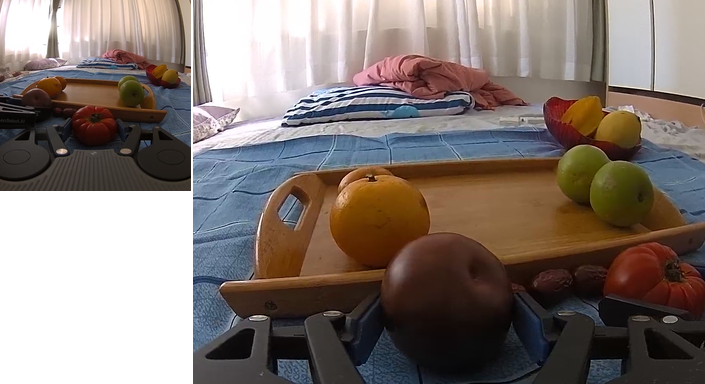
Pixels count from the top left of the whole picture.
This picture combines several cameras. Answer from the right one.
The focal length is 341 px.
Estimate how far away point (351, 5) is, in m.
1.419
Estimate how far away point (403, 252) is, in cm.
13.8
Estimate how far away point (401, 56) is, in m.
1.176
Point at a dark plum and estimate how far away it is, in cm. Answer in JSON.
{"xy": [445, 301], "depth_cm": 12.3}
